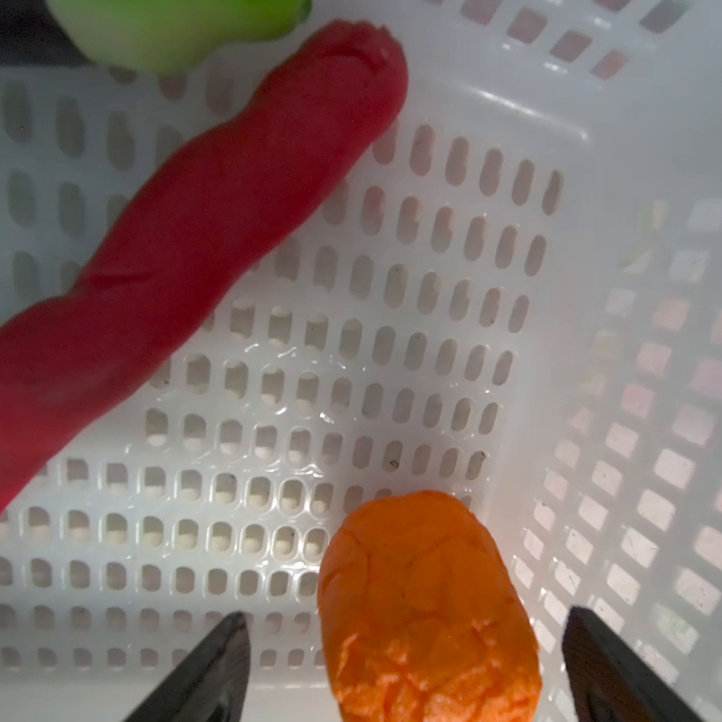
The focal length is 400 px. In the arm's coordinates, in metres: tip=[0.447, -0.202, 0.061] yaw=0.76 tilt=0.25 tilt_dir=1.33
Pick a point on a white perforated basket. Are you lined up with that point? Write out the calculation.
White perforated basket: pixel (719, 375)
Spot straight below the gripper: (402, 629)
Gap right in the picture ≈ 0.064 m
Gap up in the picture ≈ 0.056 m
Picture right, in the arm's axes = (cos(yaw), sin(yaw)) = (cos(0.76), sin(0.76)) = (0.725, 0.689)
Picture up, in the arm's axes = (-sin(yaw), cos(yaw)) = (-0.689, 0.725)
Move = gap right × picture right + gap up × picture up = 0.064 × (0.725, 0.689) + 0.056 × (-0.689, 0.725) = (0.008, 0.085) m
New position = tip + move = (0.447, -0.202) + (0.008, 0.085) = (0.455, -0.117) m
Length of the move = √(0.008² + 0.085²) = 0.085 m
Lined up (within 0.02 m)? 0.085 ≥ 0.02, so no
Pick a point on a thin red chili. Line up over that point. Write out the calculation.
Thin red chili: pixel (125, 299)
Spot straight below the gripper: (402, 629)
Gap right in the picture ≈ -0.053 m
Gap up in the picture ≈ 0.069 m
Picture right, in the arm's axes = (cos(yaw), sin(yaw)) = (cos(0.76), sin(0.76)) = (0.725, 0.689)
Picture up, in the arm's axes = (-sin(yaw), cos(yaw)) = (-0.689, 0.725)
Move = gap right × picture right + gap up × picture up = -0.053 × (0.725, 0.689) + 0.069 × (-0.689, 0.725) = (-0.086, 0.014) m
New position = tip + move = (0.447, -0.202) + (-0.086, 0.014) = (0.361, -0.188) m
Length of the move = √((-0.086)² + 0.014²) = 0.087 m
Lined up to begin with (within 0.02 m)? 0.087 ≥ 0.02, so no
